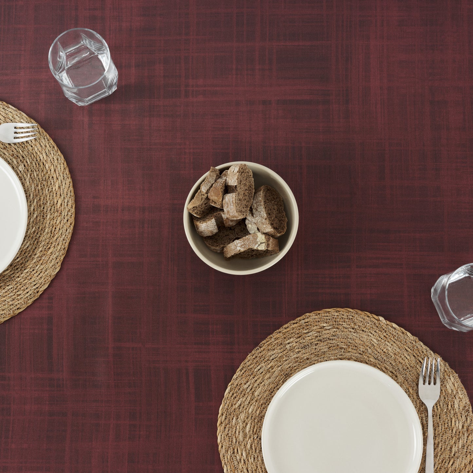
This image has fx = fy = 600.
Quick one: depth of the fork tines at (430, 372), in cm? 83.1 cm or so.
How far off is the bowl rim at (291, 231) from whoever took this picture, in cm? 78.5 cm.
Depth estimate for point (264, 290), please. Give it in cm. 86.3 cm.
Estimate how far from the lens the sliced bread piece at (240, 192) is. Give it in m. Estimated at 0.767 m.
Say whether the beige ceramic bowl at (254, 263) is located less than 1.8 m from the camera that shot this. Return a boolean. True
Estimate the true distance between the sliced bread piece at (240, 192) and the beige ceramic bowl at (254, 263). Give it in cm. Around 10.5 cm.
